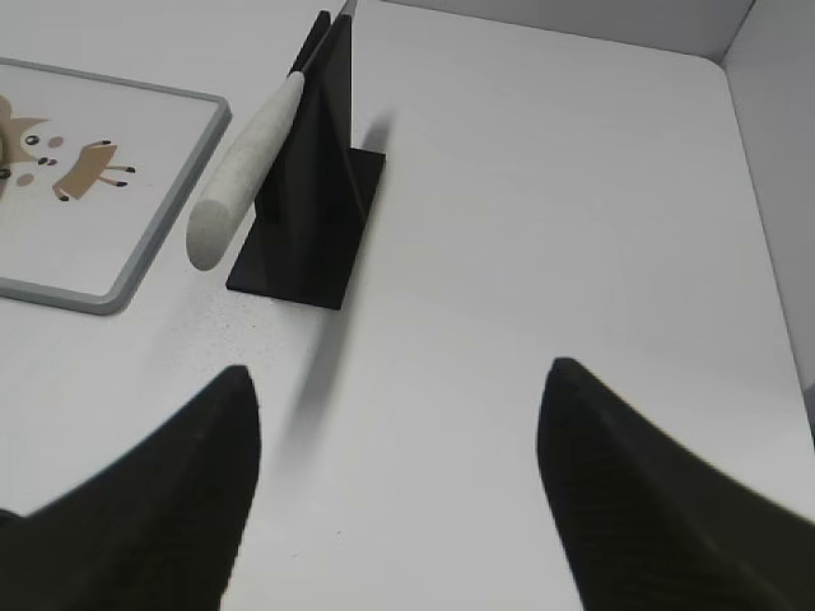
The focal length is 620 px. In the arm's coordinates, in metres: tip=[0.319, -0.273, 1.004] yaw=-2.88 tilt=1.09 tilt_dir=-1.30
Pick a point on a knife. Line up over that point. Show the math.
Knife: pixel (242, 167)
Going straight down, the gripper lands: below the image
Offset right in the image ≈ -0.069 m
Offset up in the image ≈ 0.158 m
Image right, in the arm's axes = (cos(yaw), sin(yaw)) = (cos(-2.88), sin(-2.88)) = (-0.966, -0.259)
Image up, in the arm's axes = (-sin(yaw), cos(yaw)) = (0.259, -0.966)
Move = offset right × image right + offset up × image up = -0.069 × (-0.966, -0.259) + 0.158 × (0.259, -0.966) = (0.108, -0.135) m
New position = tip + move = (0.319, -0.273) + (0.108, -0.135) = (0.427, -0.408) m
Length of the move = √(0.108² + (-0.135)²) = 0.173 m
Lined up to begin with (within 0.02 m)? 0.173 ≥ 0.02, so no
